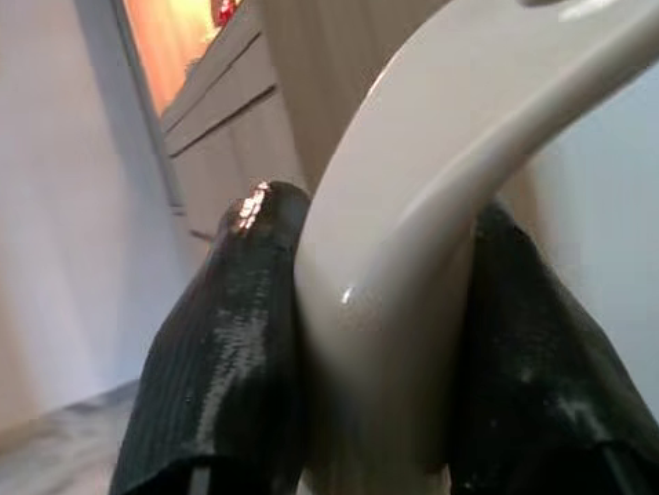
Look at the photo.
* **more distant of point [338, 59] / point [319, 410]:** point [338, 59]
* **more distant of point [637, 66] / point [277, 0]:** point [277, 0]
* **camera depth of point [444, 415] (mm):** 68
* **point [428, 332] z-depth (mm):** 61
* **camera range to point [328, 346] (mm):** 63
